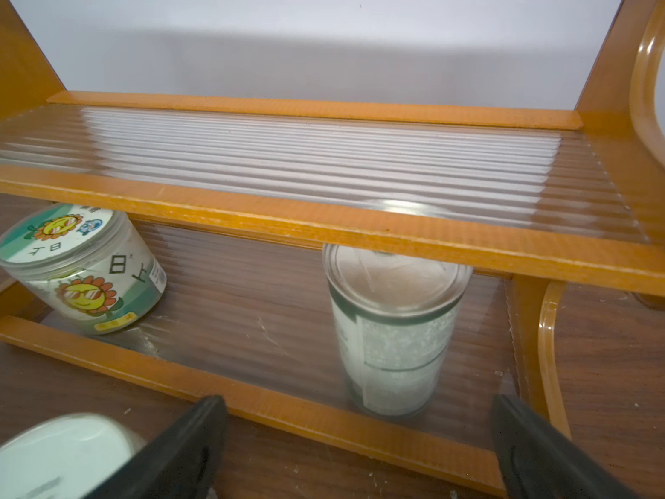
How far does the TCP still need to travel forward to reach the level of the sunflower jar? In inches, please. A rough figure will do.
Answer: 5 inches
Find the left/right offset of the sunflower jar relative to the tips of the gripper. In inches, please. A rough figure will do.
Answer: 8 inches left
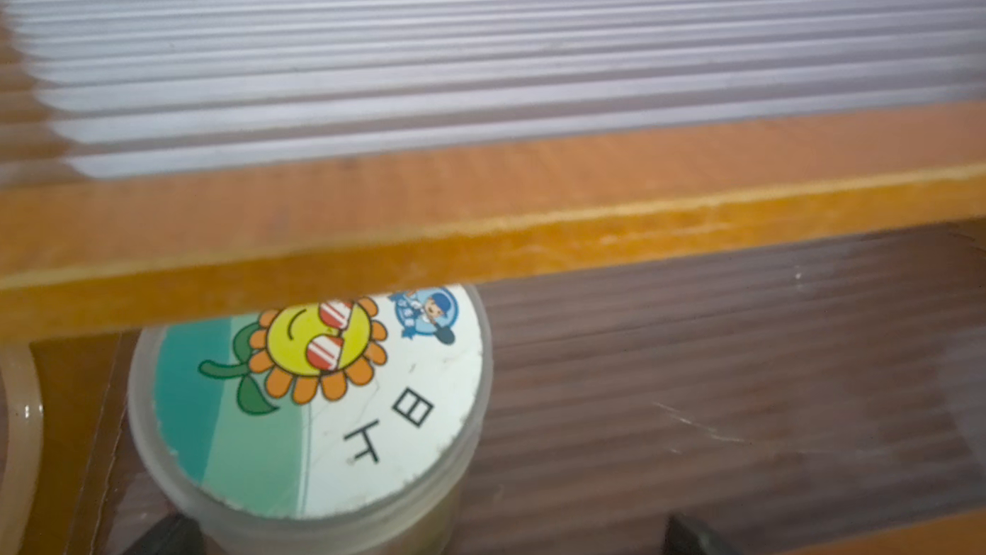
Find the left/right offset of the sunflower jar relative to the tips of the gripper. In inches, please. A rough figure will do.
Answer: 1 inch left
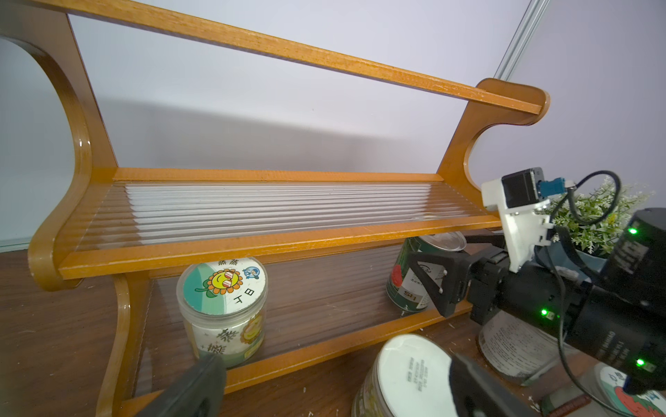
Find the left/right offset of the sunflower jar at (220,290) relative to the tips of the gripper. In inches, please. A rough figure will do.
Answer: 4 inches left
